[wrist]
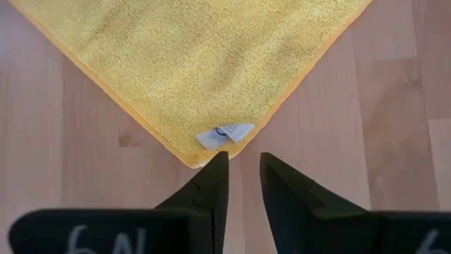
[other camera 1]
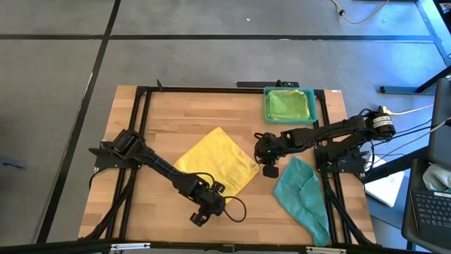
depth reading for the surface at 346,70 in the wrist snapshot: 174 mm
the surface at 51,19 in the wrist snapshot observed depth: 189 mm
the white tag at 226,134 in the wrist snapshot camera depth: 174 mm
